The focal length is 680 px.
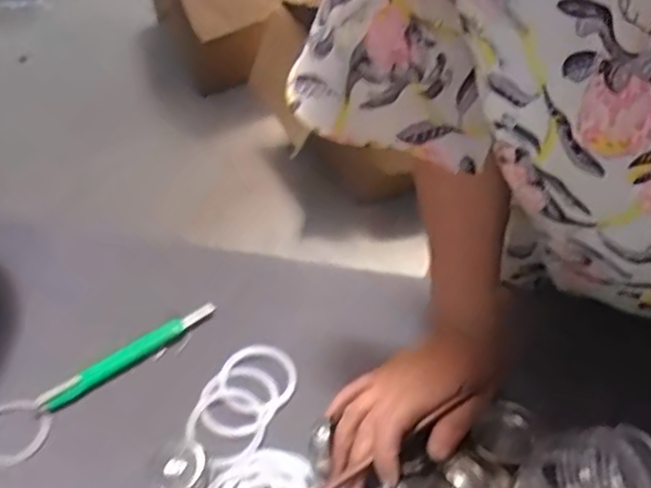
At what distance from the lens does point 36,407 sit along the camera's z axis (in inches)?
19.81

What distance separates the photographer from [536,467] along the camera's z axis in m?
0.423

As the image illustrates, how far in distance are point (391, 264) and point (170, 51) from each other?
44.71 inches

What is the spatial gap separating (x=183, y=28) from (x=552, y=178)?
191.1 cm

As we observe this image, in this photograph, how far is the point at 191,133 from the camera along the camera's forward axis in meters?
2.153

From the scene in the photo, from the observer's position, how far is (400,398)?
0.444 meters

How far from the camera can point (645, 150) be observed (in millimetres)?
280

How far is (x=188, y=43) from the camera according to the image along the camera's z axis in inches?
82.18

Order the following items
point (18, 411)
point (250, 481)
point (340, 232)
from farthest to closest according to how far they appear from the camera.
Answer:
point (340, 232), point (18, 411), point (250, 481)

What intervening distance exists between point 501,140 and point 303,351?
272 millimetres

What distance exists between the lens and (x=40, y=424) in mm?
499

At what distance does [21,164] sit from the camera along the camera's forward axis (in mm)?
1967

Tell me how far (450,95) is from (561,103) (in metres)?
0.110

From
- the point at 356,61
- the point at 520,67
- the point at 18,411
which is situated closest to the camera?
the point at 520,67

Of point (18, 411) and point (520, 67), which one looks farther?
point (18, 411)

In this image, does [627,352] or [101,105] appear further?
[101,105]

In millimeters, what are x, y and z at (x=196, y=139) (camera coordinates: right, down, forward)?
(-412, -334, 2146)

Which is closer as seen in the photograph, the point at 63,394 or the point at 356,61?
the point at 356,61

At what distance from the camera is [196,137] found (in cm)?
216.1

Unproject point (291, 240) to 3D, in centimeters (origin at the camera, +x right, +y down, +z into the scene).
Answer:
(-8.2, -0.8, 161.0)

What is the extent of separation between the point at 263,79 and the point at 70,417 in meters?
1.399

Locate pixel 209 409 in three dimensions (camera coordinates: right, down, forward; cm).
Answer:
(-8.7, 12.3, 50.1)

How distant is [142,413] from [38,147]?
1.716 metres
